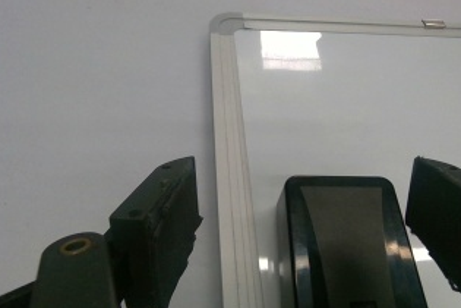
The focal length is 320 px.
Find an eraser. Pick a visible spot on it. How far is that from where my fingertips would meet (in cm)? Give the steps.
Where the fingertips would meet: at (299, 178), depth: about 11.2 cm
Eraser: at (349, 267), depth: about 12.0 cm
Ahead = object depth - fingertip depth = 12.0 - 11.2 = 0.8 cm
Right of the fingertips: about 2.0 cm
Down from the fingertips: about 3.4 cm
Total distance = sqrt(ahead^2 + right^2 + down^2) = sqrt(0.8^2 + 2.0^2 + 3.4^2) = 4.0 cm
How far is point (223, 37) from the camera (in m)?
0.220
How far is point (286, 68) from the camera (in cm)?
21.8
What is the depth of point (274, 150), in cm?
18.3
